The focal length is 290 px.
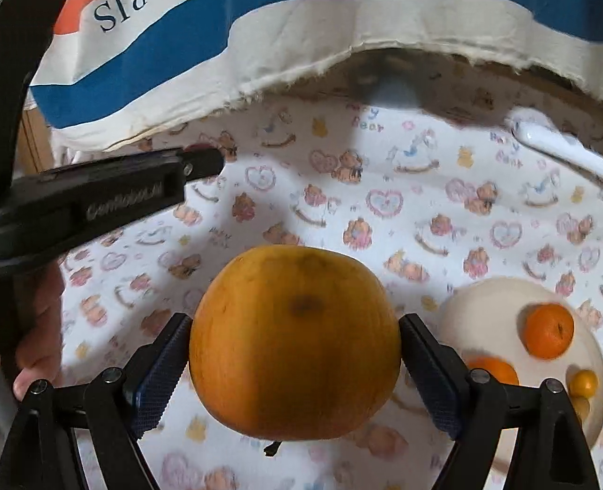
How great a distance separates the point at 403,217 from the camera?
0.898ft

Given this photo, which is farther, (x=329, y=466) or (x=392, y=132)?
(x=392, y=132)

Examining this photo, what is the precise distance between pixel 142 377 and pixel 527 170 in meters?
0.297

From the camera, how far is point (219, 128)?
28.0 centimetres

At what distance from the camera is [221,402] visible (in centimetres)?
7.9

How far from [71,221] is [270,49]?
0.128 meters

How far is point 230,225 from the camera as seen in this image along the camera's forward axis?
328 mm

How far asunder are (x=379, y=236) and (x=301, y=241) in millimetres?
82

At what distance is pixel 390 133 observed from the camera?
0.227m

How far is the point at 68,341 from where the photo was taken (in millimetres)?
191

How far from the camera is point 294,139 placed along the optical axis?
0.850 feet

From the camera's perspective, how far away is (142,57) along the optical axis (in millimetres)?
201

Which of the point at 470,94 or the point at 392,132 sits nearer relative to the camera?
the point at 392,132

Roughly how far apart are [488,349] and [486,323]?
2.5 cm

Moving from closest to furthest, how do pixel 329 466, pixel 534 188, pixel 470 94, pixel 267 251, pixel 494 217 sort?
pixel 267 251 → pixel 329 466 → pixel 534 188 → pixel 494 217 → pixel 470 94

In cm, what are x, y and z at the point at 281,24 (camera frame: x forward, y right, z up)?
(12.0, -1.0, 11.6)

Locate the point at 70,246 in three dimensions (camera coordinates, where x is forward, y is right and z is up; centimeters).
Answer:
(6.6, -6.9, -0.1)
